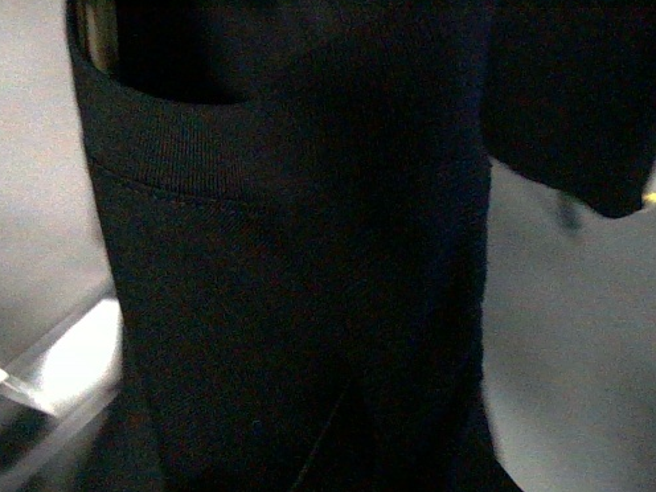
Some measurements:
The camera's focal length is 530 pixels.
From the lens, pixel (255, 447) is about 9 cm away.
The depth of pixel (114, 229) is 9 cm.
distance from pixel (443, 315) to pixel (114, 229) is roughly 6 cm
Looking through the camera, pixel (443, 315) is about 8 cm away.
Relative to the camera, pixel (431, 237) sits at a depth of 7 cm.
